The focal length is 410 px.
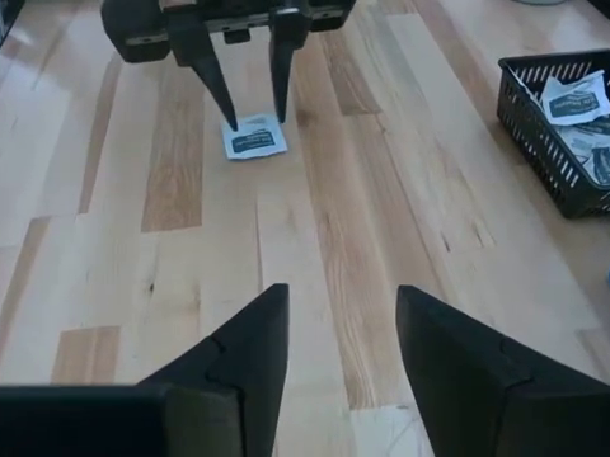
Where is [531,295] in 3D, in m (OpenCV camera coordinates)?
(0.155, 0.046, 0.280)

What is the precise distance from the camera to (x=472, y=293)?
28.0cm

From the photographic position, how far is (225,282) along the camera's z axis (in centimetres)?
28.6

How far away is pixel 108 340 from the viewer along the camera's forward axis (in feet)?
0.855

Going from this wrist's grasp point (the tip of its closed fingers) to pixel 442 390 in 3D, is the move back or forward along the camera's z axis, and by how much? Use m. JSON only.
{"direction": "back", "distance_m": 0.031}

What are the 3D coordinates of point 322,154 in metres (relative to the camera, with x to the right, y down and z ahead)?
(0.015, -0.065, 0.362)

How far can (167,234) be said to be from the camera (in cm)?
31.1

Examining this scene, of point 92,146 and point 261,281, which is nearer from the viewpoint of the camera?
point 261,281

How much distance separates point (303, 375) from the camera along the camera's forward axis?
248 mm

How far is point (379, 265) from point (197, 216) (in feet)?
0.471

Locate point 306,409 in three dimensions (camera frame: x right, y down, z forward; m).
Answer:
(0.001, 0.104, 0.236)

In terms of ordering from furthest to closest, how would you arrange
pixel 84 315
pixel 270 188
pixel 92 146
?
1. pixel 92 146
2. pixel 270 188
3. pixel 84 315

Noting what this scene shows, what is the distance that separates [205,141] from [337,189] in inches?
5.12

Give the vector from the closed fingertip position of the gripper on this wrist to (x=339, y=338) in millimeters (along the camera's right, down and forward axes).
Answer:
(11, 51, 153)

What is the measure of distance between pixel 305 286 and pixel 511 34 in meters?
0.413

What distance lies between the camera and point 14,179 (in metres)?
0.345

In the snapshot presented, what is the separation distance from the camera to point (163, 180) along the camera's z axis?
1.125 ft

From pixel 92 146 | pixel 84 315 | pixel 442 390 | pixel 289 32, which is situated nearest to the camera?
pixel 442 390

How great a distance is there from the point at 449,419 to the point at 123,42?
31.9cm

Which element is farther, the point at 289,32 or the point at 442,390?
the point at 289,32

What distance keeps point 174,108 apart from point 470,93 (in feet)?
0.968

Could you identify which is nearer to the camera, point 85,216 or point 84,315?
point 84,315

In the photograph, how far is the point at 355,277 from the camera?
0.288 m

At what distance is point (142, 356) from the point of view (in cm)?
25.4

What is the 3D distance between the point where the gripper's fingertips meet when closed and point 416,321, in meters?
0.023

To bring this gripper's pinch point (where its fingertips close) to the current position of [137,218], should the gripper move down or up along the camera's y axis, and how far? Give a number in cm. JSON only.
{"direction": "up", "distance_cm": 2.6}

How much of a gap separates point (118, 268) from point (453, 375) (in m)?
0.270
